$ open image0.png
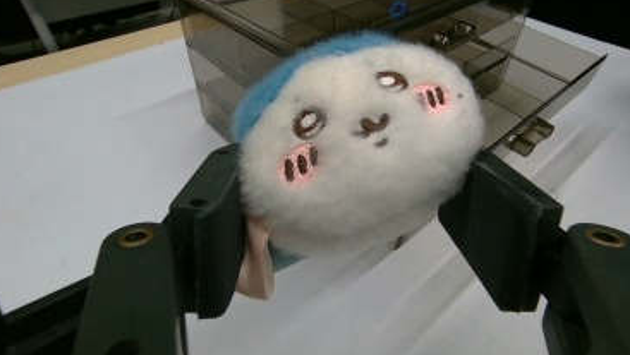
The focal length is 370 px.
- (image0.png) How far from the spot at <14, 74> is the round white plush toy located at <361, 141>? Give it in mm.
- 463 millimetres.
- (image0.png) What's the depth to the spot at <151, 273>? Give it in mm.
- 60 millimetres.
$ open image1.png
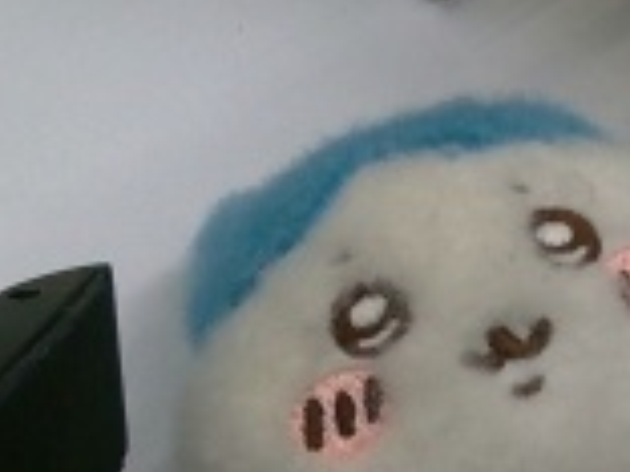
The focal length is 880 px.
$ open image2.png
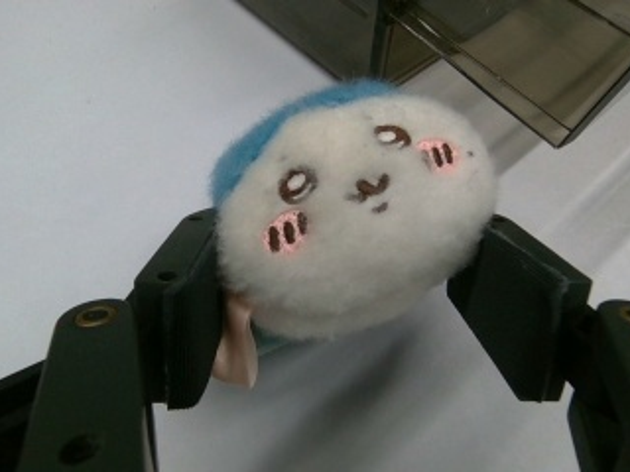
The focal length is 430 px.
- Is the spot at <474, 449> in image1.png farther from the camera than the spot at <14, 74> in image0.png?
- No.
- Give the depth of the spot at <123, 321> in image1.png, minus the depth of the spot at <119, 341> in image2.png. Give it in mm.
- 63 millimetres.
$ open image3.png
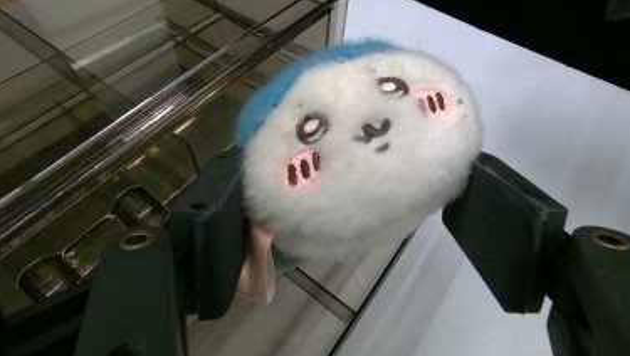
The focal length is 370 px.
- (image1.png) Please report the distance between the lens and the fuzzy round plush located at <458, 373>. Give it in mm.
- 80 millimetres.
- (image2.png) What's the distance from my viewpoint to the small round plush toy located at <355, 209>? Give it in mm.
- 82 millimetres.
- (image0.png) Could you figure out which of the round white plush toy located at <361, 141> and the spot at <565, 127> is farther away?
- The spot at <565, 127>.
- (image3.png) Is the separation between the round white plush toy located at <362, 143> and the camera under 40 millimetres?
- No.
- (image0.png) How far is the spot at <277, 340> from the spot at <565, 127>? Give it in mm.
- 287 millimetres.
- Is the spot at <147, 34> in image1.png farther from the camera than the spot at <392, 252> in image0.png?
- No.
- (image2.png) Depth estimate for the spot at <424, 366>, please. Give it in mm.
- 117 millimetres.
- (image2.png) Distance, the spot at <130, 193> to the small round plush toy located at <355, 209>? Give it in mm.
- 95 millimetres.
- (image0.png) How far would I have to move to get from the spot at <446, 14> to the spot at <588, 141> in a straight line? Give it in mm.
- 172 millimetres.
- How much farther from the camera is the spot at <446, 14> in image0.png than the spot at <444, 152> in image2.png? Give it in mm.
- 136 millimetres.
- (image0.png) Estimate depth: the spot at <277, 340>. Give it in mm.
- 184 millimetres.
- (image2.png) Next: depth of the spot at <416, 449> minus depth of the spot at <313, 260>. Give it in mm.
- 25 millimetres.
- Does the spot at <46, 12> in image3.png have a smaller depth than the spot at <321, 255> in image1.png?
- No.
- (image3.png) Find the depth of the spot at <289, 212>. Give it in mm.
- 85 millimetres.
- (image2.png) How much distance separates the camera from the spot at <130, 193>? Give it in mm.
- 145 millimetres.
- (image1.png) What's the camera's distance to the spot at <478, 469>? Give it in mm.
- 78 millimetres.
